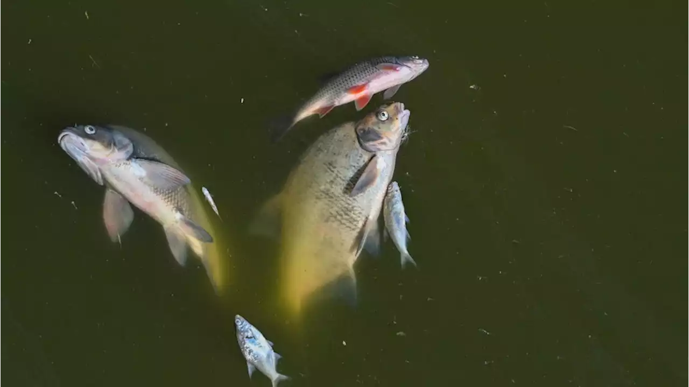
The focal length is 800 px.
The fish with orange fin near [361, 85] is at a depth of 1.37 m.
Measured in 3D, the distance from the fish with orange fin near [361, 85] to the spot at pixel [464, 259] is 0.39 m.
The spot at pixel [238, 171] sits 1.53 m from the camera.
The distance between the camera and the spot at pixel [566, 237] comes out to 1.47 m.
Between the spot at pixel [238, 171] and the spot at pixel [466, 19], the distance is 0.51 m.
The depth at the spot at pixel [464, 259] is 1.50 m.
The range from the camera to the spot at pixel [466, 19] is 1.43 m.
